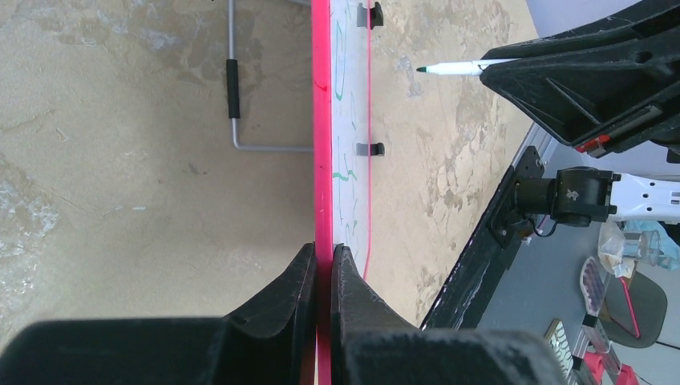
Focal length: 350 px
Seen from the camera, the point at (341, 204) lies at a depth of 15 centimetres.
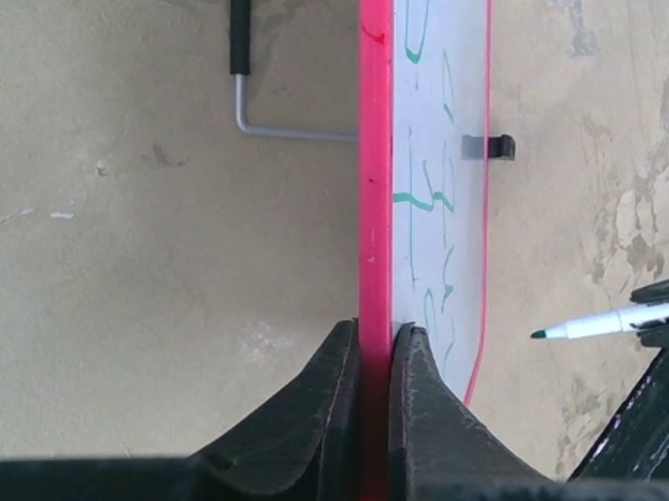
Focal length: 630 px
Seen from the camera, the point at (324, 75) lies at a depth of 35 centimetres.
